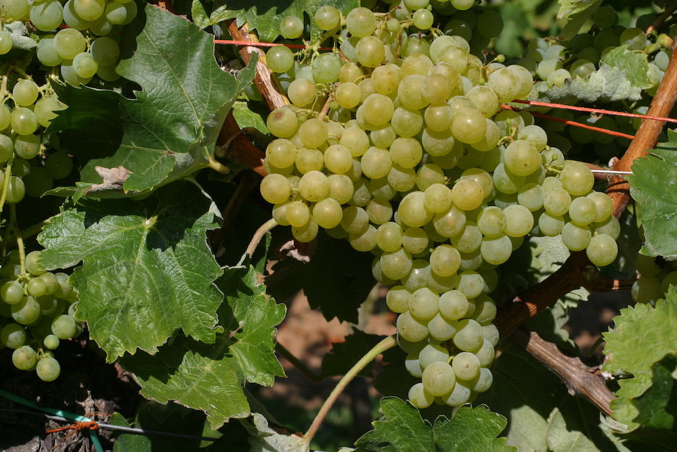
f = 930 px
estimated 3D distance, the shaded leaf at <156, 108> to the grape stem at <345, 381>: 0.163 metres
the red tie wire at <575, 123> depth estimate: 0.489 metres
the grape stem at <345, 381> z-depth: 0.461 metres
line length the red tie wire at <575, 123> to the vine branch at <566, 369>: 0.128 metres
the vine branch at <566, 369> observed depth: 0.478 metres
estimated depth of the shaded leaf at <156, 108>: 0.455 metres
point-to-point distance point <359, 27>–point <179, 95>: 0.094 metres
